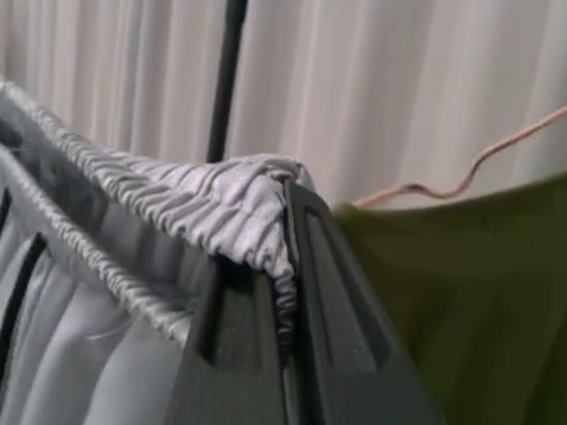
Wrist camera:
Please verify whether the lens is less than 2 metres from the surface at 321,78.
Answer:
Yes
Range to the surface at 311,93? Give it in metres.
Answer:
1.43 metres
From where this photo was taken, how far away is the surface at 341,108? Give it in metres.
Answer:
1.38 metres
What's the depth of the surface at 552,78 in this frame? Give it in metres.
Answer:
1.03 metres
Which has the larger depth value, the surface at 105,112 or the surface at 382,137?
Answer:
The surface at 105,112
